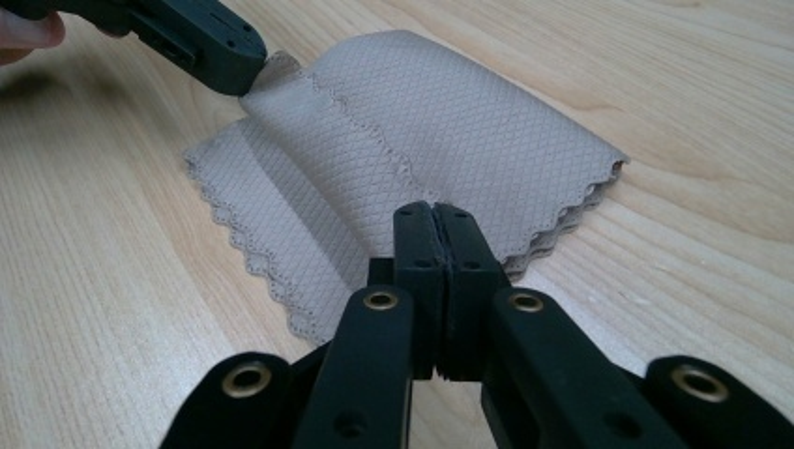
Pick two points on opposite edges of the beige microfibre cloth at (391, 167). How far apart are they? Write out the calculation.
Real size ≈ 12.0 cm
Edges: (249, 270), (511, 82)
Size in pixels = √((511 − 249)² + (270 − 82)²) = 322 px
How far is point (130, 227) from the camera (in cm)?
15.6
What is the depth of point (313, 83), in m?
0.15
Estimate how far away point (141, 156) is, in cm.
17.7
